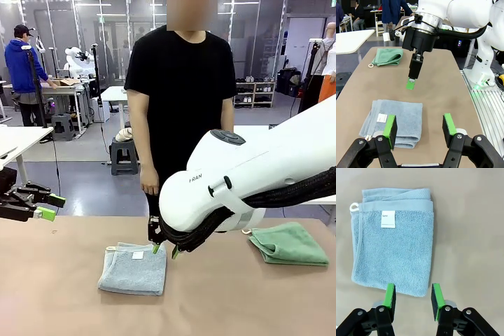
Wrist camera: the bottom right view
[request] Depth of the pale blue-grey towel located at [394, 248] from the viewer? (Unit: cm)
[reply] I'd estimate 25.5 cm.
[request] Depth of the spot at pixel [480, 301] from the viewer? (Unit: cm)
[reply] I'd estimate 23.3 cm.
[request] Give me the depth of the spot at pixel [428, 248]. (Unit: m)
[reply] I'd estimate 0.234 m.
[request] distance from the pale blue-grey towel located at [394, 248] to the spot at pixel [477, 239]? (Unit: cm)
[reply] ~15.3 cm
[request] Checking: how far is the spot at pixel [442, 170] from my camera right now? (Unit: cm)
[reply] It's about 21.5 cm away.
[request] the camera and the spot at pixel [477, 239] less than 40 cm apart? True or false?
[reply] true
